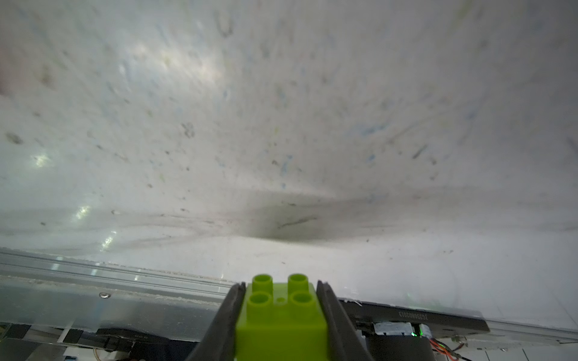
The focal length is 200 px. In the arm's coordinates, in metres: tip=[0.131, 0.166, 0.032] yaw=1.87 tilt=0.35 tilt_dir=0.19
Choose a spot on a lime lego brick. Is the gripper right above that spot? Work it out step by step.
Lime lego brick: at (281, 321)
Going straight down, the gripper lands at: (284, 246)
Error right in the picture ≈ 0.001 m
Error up in the picture ≈ 0.024 m (measured in the arm's xy plane; from this camera angle, the point appears below the landing spot)
Picture right, in the arm's axes = (cos(yaw), sin(yaw)) = (cos(1.87), sin(1.87)) = (-0.295, 0.956)
Picture up, in the arm's axes = (-sin(yaw), cos(yaw)) = (-0.956, -0.295)
Move = error right * picture right + error up * picture up = 0.001 * (-0.295, 0.956) + 0.024 * (-0.956, -0.295) = (-0.023, -0.006) m
Goal = tip + move = (0.131, 0.166) + (-0.023, -0.006) = (0.108, 0.160) m
Length of the move = sqrt((-0.023)^2 + (-0.006)^2) = 0.024 m
Lined up (within 0.02 m)? 0.024 >= 0.02, so no
